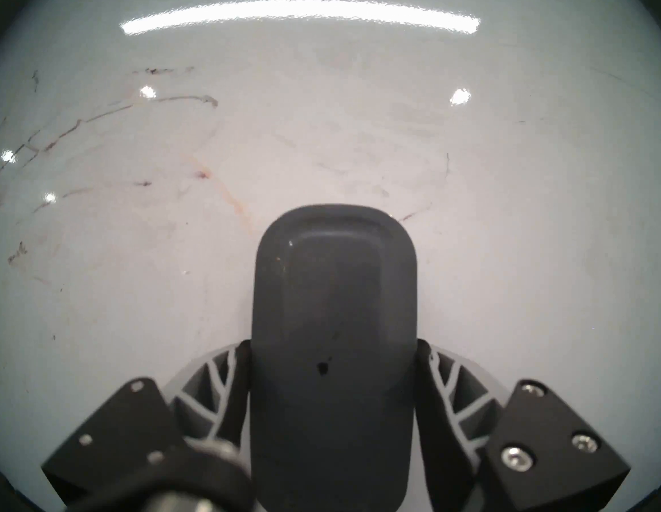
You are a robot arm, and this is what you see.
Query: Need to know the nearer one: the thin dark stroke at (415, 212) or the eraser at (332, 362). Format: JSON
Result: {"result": "eraser"}
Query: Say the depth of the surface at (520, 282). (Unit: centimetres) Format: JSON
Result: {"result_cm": 12}
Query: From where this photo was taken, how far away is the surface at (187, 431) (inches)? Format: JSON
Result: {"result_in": 3}
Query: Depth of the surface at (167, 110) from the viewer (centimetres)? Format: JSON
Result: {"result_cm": 13}
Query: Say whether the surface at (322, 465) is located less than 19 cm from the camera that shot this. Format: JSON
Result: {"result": true}
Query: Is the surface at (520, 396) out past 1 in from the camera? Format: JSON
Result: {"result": true}
